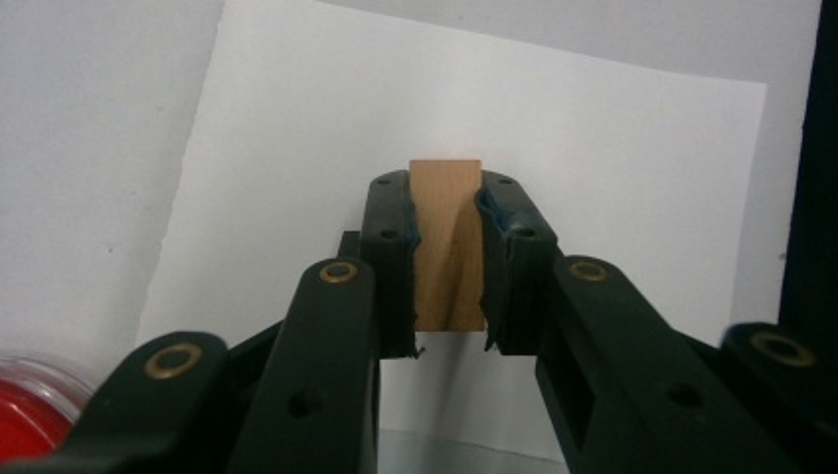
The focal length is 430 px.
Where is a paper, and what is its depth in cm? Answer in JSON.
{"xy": [346, 91], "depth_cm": 11.2}
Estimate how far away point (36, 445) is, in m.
0.089
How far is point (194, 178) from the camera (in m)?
0.109
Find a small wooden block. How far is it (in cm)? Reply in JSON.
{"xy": [445, 180], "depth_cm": 9.7}
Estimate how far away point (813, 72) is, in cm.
11.5
